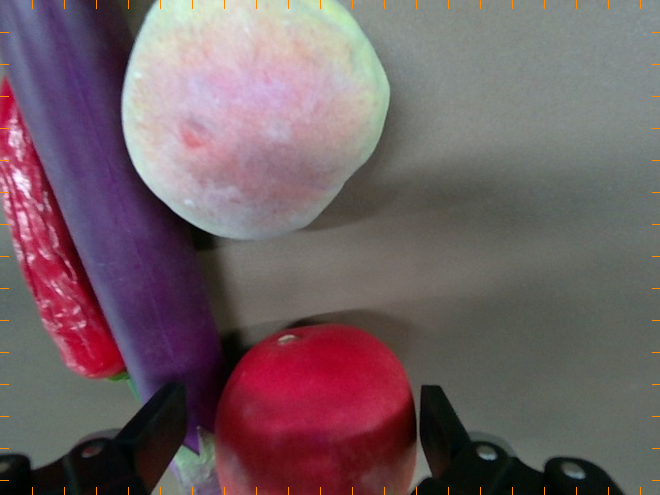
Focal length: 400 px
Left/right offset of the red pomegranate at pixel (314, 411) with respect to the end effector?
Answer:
5mm to the right
